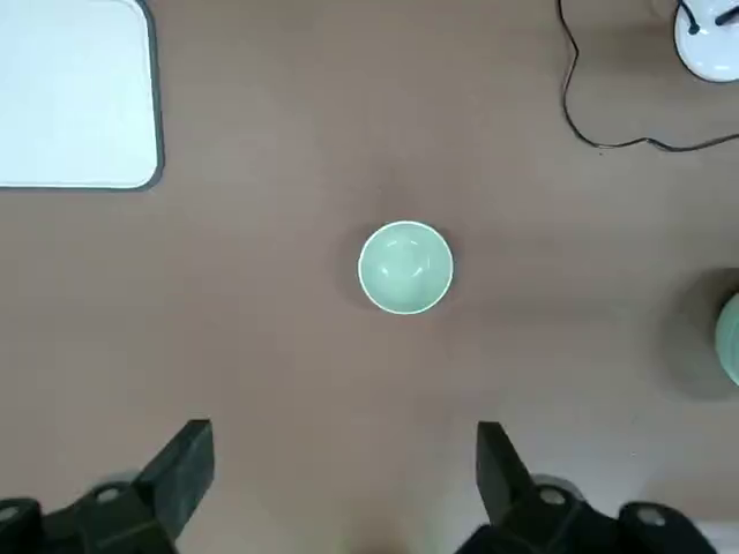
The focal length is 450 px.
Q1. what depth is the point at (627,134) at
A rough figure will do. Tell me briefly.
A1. In camera coordinates, the point at (627,134) has a depth of 59 cm.

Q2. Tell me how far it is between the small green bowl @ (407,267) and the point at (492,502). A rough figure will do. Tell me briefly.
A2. Between the small green bowl @ (407,267) and the point at (492,502), the distance is 50 cm.

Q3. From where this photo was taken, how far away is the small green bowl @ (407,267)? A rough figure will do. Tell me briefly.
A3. The small green bowl @ (407,267) has a depth from the camera of 61 cm.

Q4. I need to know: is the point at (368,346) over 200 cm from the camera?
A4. no

